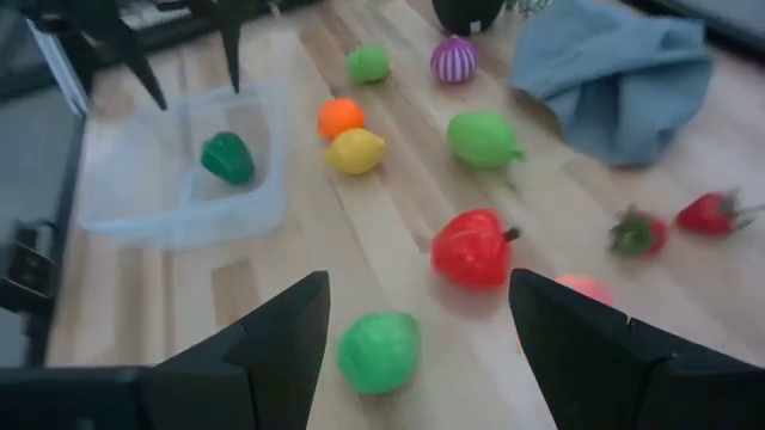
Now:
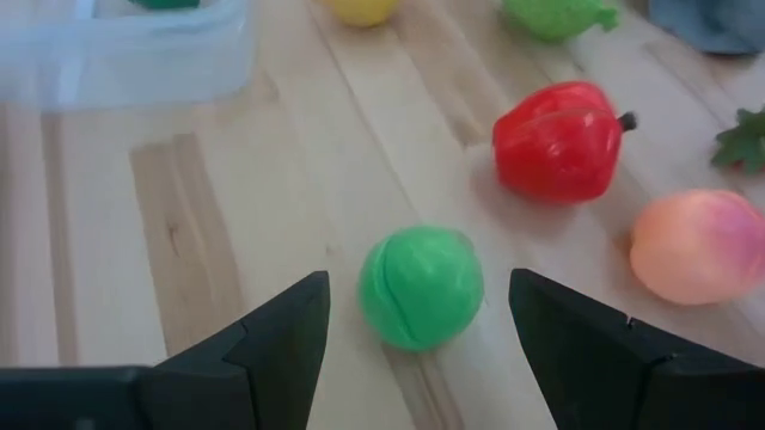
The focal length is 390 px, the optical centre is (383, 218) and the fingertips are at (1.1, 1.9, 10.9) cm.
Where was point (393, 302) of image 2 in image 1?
[354, 365]
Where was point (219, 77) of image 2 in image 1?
[264, 221]
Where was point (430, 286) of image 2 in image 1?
[376, 351]
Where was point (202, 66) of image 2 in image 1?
[253, 217]
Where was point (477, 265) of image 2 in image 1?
[418, 338]
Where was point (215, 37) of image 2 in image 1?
[261, 204]
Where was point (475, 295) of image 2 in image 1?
[409, 357]
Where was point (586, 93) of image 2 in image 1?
[484, 217]
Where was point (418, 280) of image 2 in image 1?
[369, 347]
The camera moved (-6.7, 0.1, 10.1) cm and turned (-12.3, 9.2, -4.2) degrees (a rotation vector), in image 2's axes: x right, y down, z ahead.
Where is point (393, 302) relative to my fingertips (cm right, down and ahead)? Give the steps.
In image 1: (354, 365)
Lens distortion: small
With the camera's turn undone = (354, 365) rotated by (12.3, -9.2, 4.2) degrees = (285, 273)
Parallax in x = 285 - 393 = -108 px
Pixels from centre = 285 - 383 = -98 px
Depth = (focal length * move right - pixels from centre * move ahead) / parallax = (390 * (-6.7) - (-98) * 10.1) / (-108) = (-2613 - (-989.8)) / (-108) = -1623.2 / (-108) = 15.0 cm
Right of the camera = (x - centre x) * depth / focal length = (393 - 383) * 15.0 / 390 = 0.4 cm
Down from the camera = (y - centre y) * depth / focal length = (302 - 218) * 15.0 / 390 = 3.2 cm
Offset = (right, down, depth) - fingertips = (0.4, 3.2, 15.0) - (1.1, 1.9, 10.9) = (-0.7, 1.3, 4.1) cm
Between the fingers? no
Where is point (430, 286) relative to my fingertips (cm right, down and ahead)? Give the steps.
In image 1: (376, 351)
Lens distortion: small
With the camera's turn undone = (376, 351) rotated by (12.3, -9.2, 4.2) degrees = (308, 261)
Parallax in x = 308 - 430 = -122 px
Pixels from centre = 308 - 383 = -75 px
Depth = (focal length * move right - pixels from centre * move ahead) / parallax = (390 * (-6.7) - (-75) * 10.1) / (-122) = (-2613 - (-757.5)) / (-122) = -1855.5 / (-122) = 15.2 cm
Right of the camera = (x - centre x) * depth / focal length = (430 - 383) * 15.2 / 390 = 1.8 cm
Down from the camera = (y - centre y) * depth / focal length = (286 - 218) * 15.2 / 390 = 2.7 cm
Offset = (right, down, depth) - fingertips = (1.8, 2.7, 15.2) - (1.1, 1.9, 10.9) = (0.7, 0.8, 4.3) cm
Between the fingers? no
